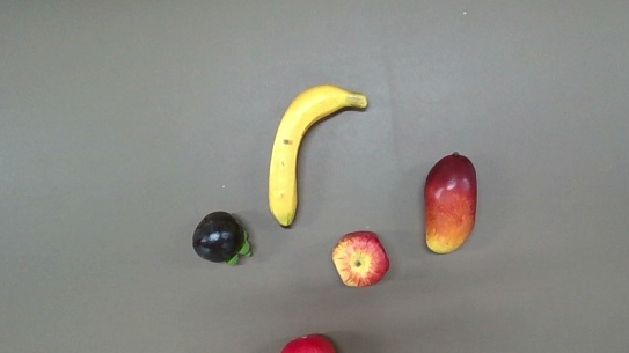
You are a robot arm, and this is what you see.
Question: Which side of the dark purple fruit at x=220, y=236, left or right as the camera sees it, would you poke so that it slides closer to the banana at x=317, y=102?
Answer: left

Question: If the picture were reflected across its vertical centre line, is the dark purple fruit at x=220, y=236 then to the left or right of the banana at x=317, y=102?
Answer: right

